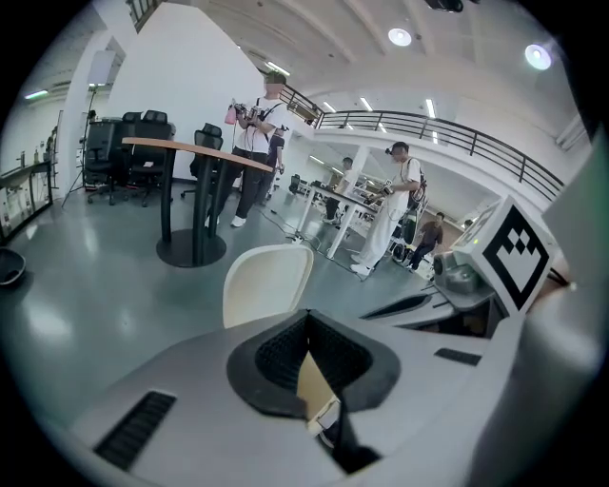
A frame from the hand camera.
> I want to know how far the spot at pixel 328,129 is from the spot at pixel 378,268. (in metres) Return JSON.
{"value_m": 4.5}
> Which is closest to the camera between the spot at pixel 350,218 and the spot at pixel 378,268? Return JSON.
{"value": "spot at pixel 350,218"}
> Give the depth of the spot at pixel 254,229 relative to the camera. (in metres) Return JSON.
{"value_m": 1.7}
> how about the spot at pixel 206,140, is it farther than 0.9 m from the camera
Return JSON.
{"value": true}
